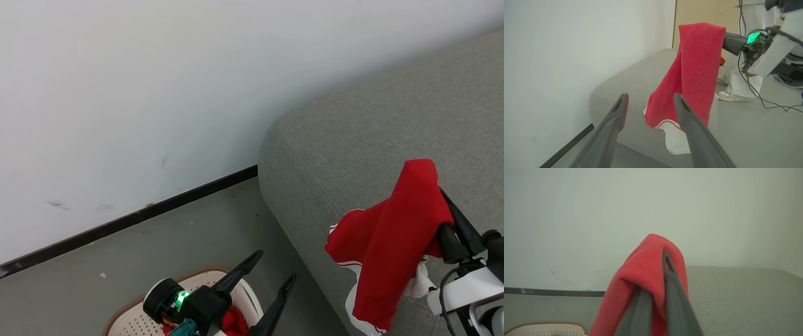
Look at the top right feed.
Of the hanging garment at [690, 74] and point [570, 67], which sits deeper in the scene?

Point [570, 67]

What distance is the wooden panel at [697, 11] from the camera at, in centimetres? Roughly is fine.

Approx. 138 cm

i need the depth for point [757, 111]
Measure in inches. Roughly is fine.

Approx. 32 in

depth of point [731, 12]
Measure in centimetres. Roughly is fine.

Approx. 127 cm

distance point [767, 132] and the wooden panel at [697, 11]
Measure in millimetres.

Approx. 1391 mm

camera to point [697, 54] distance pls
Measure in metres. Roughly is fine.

Approx. 0.19 m

